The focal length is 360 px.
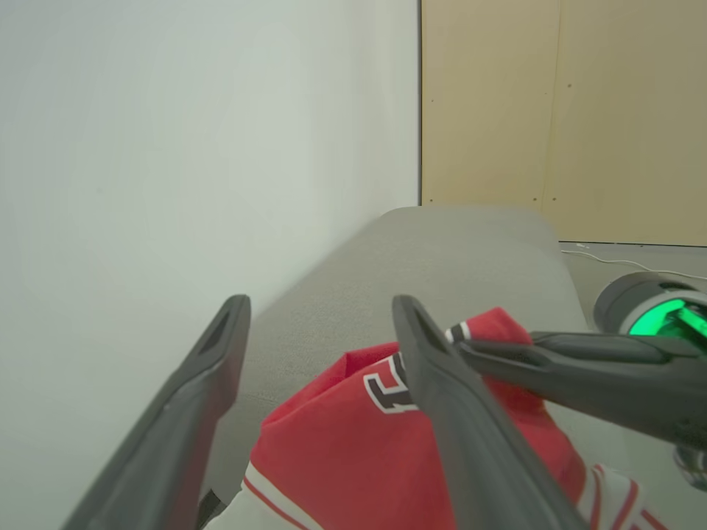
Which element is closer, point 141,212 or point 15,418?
point 15,418

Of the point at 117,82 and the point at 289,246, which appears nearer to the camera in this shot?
the point at 117,82

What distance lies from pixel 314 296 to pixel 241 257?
0.159 metres

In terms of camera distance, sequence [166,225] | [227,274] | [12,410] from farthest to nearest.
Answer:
[227,274]
[166,225]
[12,410]

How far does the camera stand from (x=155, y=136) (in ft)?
1.560

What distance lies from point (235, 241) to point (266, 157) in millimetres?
181

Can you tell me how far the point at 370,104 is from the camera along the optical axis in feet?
3.665

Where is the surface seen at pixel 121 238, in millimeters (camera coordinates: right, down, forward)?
(-302, -34, 450)

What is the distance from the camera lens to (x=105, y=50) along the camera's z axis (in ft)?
1.303

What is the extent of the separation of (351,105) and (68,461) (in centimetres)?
97.4

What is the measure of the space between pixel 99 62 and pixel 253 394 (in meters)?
0.453

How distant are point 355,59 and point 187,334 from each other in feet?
2.791

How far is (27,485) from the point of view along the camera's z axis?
1.239 feet

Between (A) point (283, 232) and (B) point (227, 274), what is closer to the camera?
(B) point (227, 274)

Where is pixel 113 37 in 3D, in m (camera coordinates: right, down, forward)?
(-0.291, -0.277, 0.403)

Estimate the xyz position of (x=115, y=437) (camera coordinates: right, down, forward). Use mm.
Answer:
(-327, 239, 474)

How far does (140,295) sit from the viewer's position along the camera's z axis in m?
0.486

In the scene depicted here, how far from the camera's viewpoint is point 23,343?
1.183ft

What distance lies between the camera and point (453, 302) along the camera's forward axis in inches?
24.69

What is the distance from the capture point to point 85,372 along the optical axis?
42.6 centimetres

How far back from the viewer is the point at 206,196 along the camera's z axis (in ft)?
1.878

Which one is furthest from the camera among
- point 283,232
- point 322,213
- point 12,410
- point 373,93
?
point 373,93

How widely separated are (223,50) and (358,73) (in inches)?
21.44
